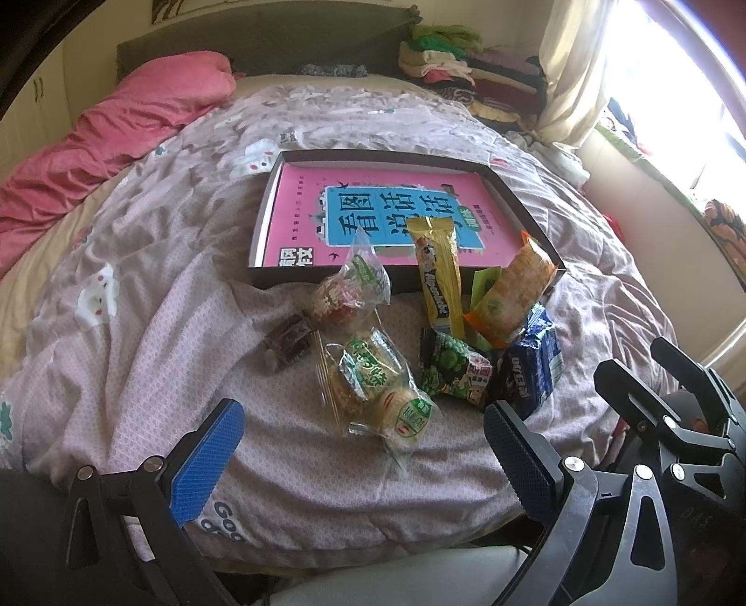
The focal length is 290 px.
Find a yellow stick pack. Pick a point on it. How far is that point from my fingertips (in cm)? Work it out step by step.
Where the fingertips would meet: at (366, 394), depth ~ 13.1 cm
Yellow stick pack: at (433, 236), depth ~ 20.4 cm
Ahead = object depth - fingertip depth = 20.4 - 13.1 = 7.3 cm
Right of the fingertips ~ 5.0 cm
Down from the fingertips ~ -9.6 cm
Straight-line distance = sqrt(ahead**2 + right**2 + down**2) = sqrt(7.3**2 + 5.0**2 + (-9.6)**2) = 13.1 cm
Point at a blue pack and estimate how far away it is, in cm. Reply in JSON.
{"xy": [532, 367], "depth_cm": 17.7}
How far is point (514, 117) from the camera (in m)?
1.305
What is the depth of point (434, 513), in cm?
15.2
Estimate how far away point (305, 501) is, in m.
0.146
